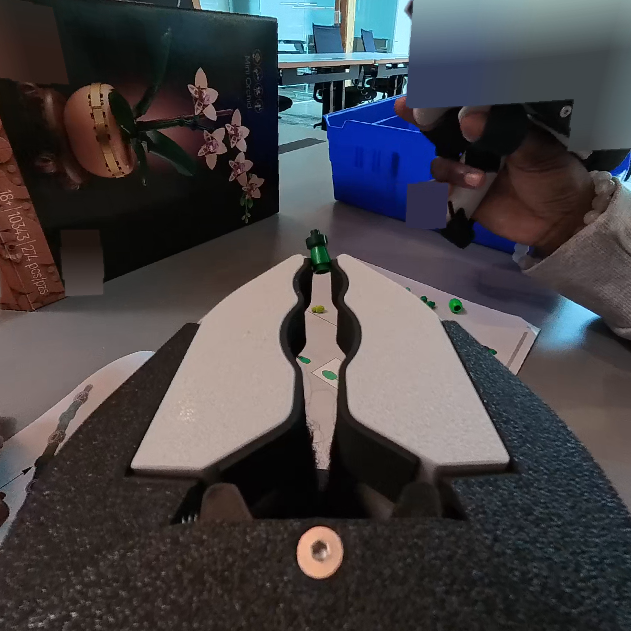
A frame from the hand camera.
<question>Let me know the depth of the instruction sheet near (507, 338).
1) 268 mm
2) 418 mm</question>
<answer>1</answer>
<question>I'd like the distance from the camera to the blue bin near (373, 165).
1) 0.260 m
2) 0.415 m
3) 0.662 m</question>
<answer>2</answer>
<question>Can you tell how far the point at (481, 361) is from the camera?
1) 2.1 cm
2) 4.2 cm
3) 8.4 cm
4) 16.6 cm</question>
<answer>3</answer>
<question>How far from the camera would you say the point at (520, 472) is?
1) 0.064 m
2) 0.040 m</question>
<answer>1</answer>
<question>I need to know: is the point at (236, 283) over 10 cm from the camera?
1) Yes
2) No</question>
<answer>1</answer>
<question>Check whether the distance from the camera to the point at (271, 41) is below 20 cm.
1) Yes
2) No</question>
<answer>2</answer>
